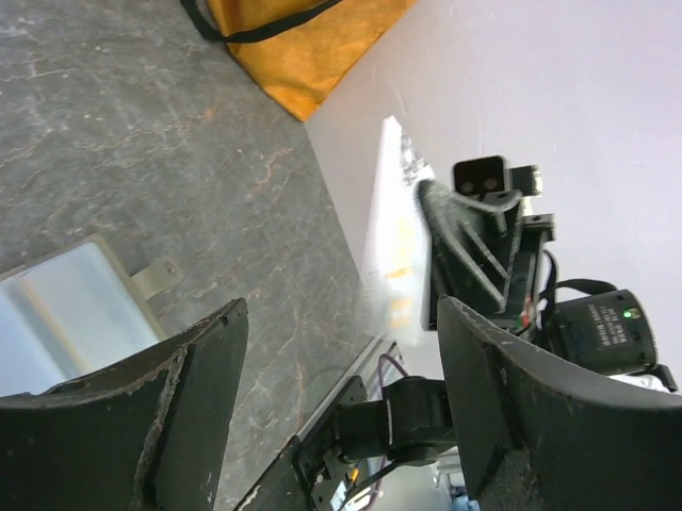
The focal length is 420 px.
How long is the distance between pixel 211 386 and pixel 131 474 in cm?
4.0

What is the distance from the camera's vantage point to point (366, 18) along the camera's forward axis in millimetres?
590

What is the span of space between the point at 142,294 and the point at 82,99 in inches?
6.47

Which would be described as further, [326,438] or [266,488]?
[326,438]

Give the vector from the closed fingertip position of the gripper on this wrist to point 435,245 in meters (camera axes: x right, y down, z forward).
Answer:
(0.044, -0.025, 0.048)

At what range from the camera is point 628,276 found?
0.619m

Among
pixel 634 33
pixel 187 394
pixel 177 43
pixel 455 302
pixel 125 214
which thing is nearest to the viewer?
pixel 187 394

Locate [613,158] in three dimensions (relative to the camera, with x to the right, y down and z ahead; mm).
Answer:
(383, -142, 597)

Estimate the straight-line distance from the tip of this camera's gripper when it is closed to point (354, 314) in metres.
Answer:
0.533

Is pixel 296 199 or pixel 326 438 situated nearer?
pixel 326 438

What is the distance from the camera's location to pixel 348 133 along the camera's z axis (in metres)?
0.741

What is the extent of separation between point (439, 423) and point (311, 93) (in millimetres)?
535

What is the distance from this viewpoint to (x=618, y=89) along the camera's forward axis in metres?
0.580

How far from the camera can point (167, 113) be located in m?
0.418

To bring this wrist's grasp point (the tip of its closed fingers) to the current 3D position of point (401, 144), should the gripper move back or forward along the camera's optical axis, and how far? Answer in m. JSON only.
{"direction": "forward", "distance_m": 0.021}

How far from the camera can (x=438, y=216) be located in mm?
189

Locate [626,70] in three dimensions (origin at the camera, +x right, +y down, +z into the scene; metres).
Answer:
(0.386, -0.258, 0.572)

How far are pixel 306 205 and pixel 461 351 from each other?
0.541 meters

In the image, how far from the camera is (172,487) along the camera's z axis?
3.31 inches

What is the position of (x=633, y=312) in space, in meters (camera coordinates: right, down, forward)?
(0.187, 0.036, 0.270)

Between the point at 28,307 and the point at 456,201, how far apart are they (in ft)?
0.820

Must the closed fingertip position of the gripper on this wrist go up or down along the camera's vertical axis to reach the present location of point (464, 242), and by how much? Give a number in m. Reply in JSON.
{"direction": "up", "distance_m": 0.027}

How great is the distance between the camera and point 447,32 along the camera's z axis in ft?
2.156

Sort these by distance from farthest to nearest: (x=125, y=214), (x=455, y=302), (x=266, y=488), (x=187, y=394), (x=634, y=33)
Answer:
1. (x=634, y=33)
2. (x=266, y=488)
3. (x=125, y=214)
4. (x=455, y=302)
5. (x=187, y=394)

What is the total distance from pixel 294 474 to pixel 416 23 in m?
0.669

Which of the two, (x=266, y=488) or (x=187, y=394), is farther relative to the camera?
(x=266, y=488)

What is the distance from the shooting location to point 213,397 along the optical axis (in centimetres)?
10.9
